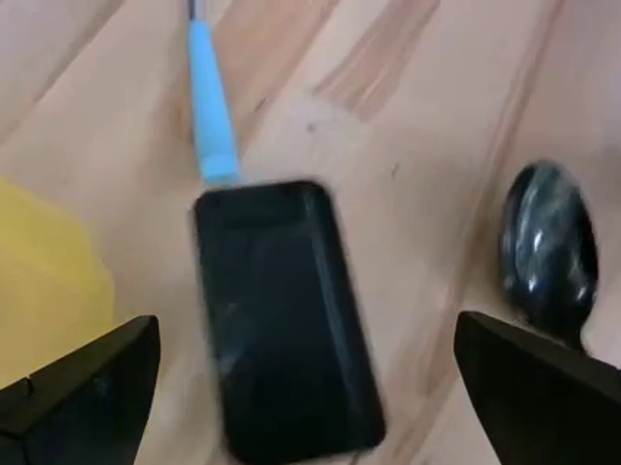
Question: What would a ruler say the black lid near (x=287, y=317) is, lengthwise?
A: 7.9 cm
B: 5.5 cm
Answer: B: 5.5 cm

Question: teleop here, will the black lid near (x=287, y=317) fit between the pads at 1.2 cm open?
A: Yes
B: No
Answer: B: No

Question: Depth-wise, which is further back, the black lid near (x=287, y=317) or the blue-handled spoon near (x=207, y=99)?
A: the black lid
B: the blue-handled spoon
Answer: B: the blue-handled spoon

